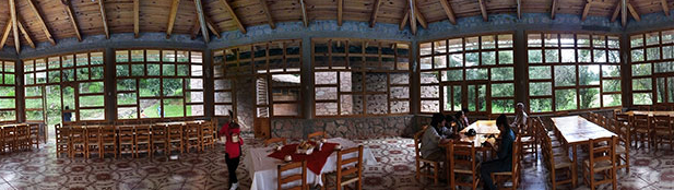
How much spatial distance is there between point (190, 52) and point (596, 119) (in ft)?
35.9

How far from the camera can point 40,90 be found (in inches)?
468

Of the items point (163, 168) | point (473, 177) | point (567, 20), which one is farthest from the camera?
point (567, 20)

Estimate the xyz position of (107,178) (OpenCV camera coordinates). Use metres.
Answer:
(-3.98, 1.45, 6.30)

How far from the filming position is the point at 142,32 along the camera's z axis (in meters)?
11.3

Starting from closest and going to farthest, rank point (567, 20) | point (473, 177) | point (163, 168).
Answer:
point (473, 177), point (163, 168), point (567, 20)

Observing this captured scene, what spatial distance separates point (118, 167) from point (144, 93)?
457 cm

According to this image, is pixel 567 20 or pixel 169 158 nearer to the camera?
pixel 169 158

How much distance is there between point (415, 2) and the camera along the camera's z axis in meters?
10.3

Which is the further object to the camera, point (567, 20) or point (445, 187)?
point (567, 20)

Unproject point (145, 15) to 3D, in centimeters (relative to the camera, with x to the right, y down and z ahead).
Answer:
(-566, -235, 1074)

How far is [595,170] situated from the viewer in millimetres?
4433

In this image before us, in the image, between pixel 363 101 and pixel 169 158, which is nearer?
pixel 169 158

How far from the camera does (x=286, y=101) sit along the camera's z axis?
35.8 ft

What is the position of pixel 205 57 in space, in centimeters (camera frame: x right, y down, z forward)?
(-426, -123, 1178)

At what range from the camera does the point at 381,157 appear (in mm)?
7506

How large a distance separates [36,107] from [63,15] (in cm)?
354

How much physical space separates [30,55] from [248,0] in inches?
312

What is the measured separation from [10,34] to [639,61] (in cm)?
1943

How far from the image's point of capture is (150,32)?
11326mm

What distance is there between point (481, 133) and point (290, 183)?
362 cm

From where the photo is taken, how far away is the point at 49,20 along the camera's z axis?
10.9m

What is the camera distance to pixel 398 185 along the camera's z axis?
17.7ft
